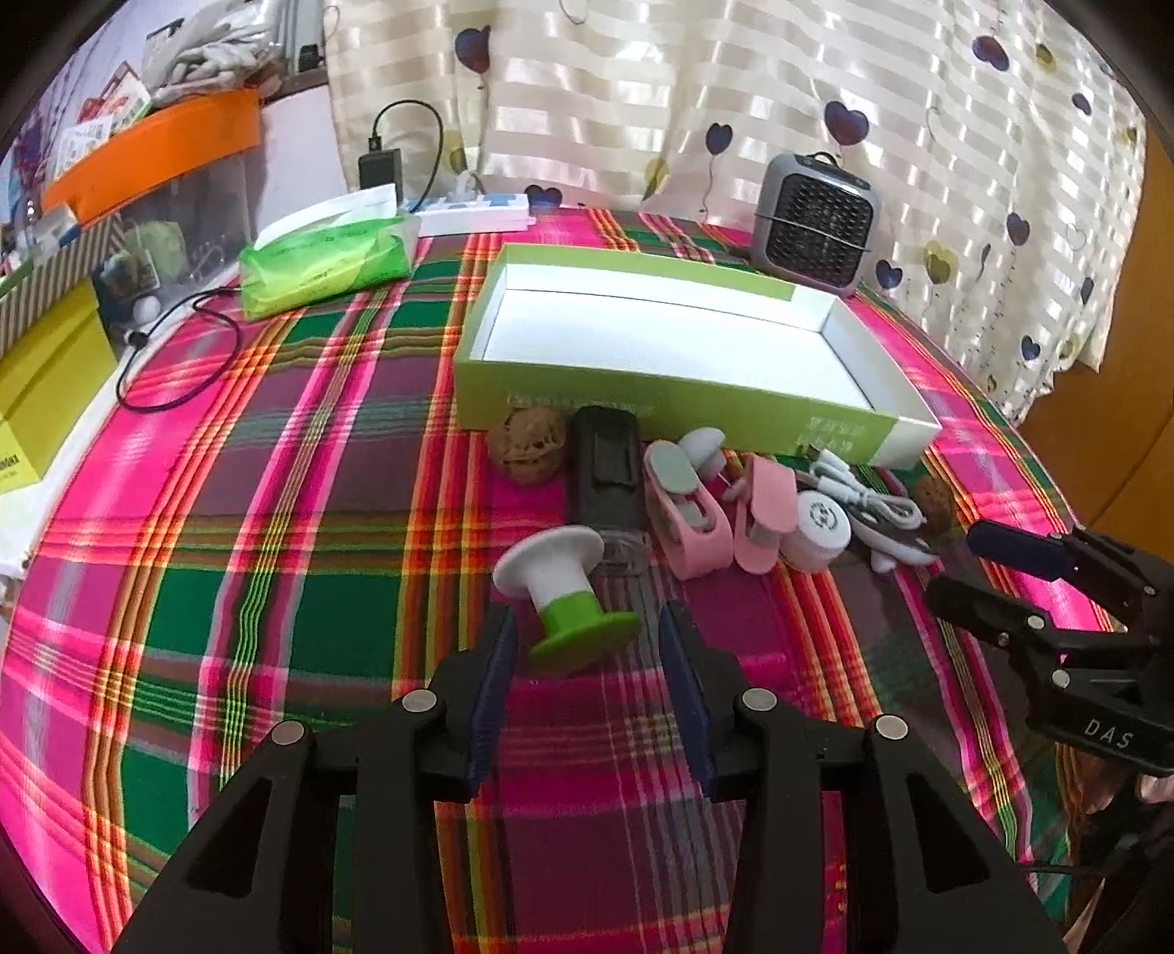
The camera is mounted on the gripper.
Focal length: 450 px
Which would a lidar pulse from the camera bounce back from sooner: the green tissue pack or the white jar? Answer: the white jar
Suppose a fan blew on the white jar from the side that faces the centre of the picture. Which way would it get pushed, right or left? Answer: right
With 12 o'clock as straight ahead, which is closer to the direction of the white jar for a viewer at the camera looking where it looks: 3 o'clock or 9 o'clock? Answer: 3 o'clock
Setting something down next to the walnut but not between the green tissue pack and the walnut, which side of the walnut should it go, right or left? Answer: right
Listing them right to left as the camera sees them, which should I name first, the walnut or the green tissue pack? Answer: the walnut
If the gripper always grabs whichever remaining object is closest to the camera, would it grab the walnut later than the green tissue pack? Answer: no
